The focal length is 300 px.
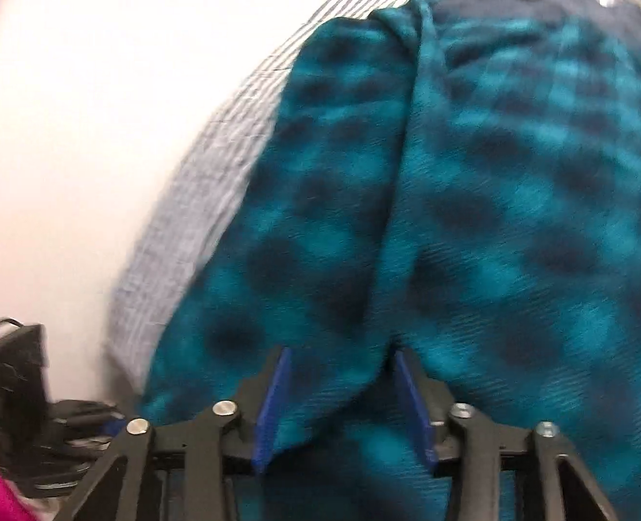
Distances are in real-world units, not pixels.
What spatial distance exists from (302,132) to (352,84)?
0.061m

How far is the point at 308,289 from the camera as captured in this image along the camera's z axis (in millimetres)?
164

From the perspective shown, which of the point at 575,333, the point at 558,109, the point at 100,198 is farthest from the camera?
the point at 100,198

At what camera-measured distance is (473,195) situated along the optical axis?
0.146 metres

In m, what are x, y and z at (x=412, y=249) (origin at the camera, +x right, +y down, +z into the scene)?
(0.046, -0.006, 0.145)

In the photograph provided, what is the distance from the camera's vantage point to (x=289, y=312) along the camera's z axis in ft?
0.539

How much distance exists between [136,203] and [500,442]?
432 mm

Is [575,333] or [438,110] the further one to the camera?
[438,110]

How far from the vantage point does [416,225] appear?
0.148 metres

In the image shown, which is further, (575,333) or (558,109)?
(558,109)

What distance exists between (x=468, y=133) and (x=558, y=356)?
0.141m

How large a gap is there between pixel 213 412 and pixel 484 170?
173mm

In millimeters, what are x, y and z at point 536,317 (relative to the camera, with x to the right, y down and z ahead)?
(100, 27, 110)

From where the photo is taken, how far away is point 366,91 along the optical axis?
0.208 meters

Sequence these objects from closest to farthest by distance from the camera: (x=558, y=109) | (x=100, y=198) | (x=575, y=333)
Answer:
(x=575, y=333) < (x=558, y=109) < (x=100, y=198)

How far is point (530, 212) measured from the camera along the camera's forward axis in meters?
0.127

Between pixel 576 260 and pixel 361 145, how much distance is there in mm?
150

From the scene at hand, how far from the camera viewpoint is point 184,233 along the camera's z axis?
1.024 ft

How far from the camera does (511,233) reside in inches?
5.06

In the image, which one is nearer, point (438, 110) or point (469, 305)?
point (469, 305)

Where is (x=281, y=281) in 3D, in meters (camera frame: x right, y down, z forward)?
(-0.022, 0.012, 0.172)

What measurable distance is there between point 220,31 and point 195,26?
0.136 ft

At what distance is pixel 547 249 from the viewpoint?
4.56 inches
